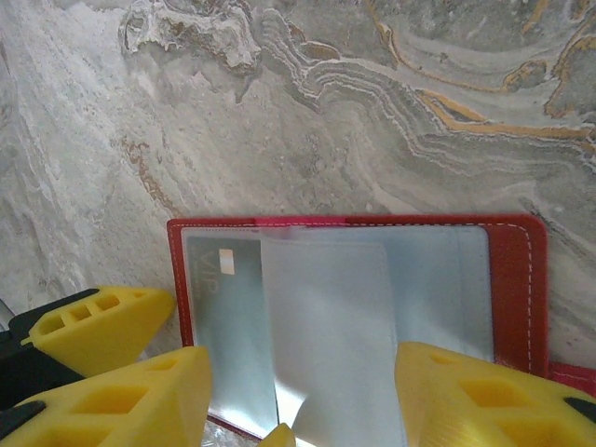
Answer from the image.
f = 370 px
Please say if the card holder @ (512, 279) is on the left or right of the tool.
right
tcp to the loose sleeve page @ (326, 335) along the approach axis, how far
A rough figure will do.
about 3 cm
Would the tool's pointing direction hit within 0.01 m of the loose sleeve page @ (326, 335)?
no
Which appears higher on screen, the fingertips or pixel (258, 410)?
the fingertips
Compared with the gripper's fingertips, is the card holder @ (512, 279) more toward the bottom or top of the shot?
top
